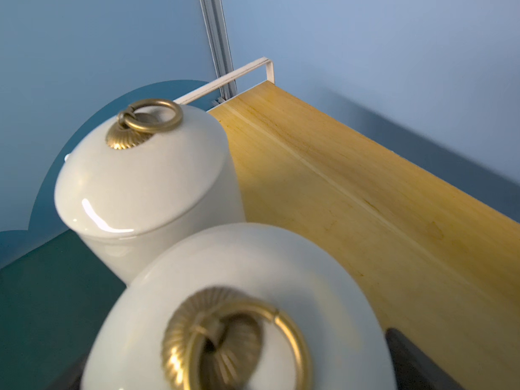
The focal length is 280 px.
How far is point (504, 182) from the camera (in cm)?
31.0
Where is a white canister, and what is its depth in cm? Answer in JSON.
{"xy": [147, 184], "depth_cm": 10.2}
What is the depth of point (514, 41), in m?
0.241
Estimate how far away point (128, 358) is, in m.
0.065
